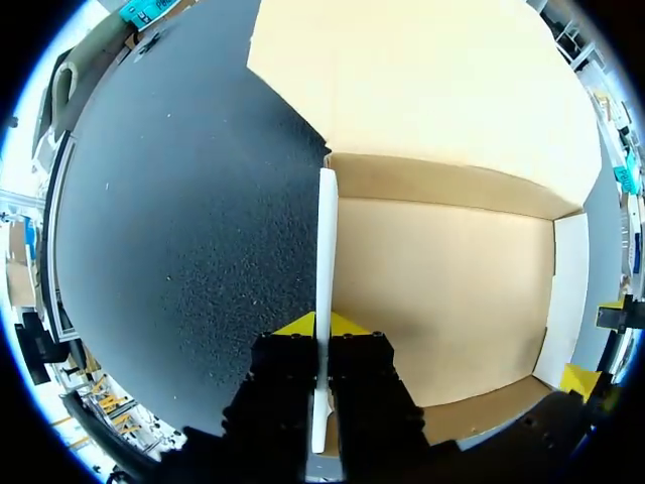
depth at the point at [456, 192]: 4 inches
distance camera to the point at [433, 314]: 4 inches
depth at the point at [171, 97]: 5 inches
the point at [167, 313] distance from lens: 4 inches
